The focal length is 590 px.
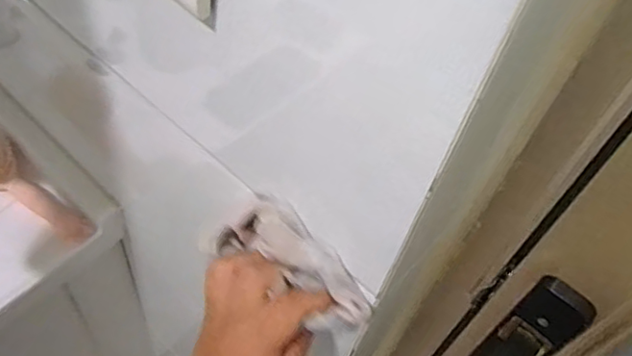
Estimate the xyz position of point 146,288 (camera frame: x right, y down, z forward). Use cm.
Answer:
(-24.0, 15.6, 80.6)

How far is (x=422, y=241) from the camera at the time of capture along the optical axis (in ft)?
1.491

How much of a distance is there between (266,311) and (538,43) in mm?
206

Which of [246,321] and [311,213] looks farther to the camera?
[311,213]

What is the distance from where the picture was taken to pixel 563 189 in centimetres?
34.8

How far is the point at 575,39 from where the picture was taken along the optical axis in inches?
11.42

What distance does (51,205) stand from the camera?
63.8 centimetres

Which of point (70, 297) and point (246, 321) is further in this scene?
point (70, 297)

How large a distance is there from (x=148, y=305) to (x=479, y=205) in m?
0.565

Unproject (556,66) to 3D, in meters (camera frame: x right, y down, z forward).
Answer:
(0.116, -0.054, 0.304)

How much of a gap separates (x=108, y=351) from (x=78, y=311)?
0.094 metres

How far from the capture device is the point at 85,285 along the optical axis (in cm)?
72.9

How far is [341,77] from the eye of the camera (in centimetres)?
73.7

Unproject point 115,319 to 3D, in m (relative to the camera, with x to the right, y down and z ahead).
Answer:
(-0.279, 0.198, 0.789)

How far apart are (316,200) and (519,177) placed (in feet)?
1.392

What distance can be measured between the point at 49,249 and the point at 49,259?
0.012 meters

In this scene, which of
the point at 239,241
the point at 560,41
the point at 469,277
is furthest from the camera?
the point at 469,277

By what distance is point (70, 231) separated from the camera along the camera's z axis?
0.620 meters

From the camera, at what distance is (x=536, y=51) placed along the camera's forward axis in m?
0.305

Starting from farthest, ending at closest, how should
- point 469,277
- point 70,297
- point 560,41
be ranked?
point 70,297 → point 469,277 → point 560,41

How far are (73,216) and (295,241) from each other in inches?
15.40

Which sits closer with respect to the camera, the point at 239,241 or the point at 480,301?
the point at 239,241

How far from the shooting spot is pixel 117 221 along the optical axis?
24.96 inches
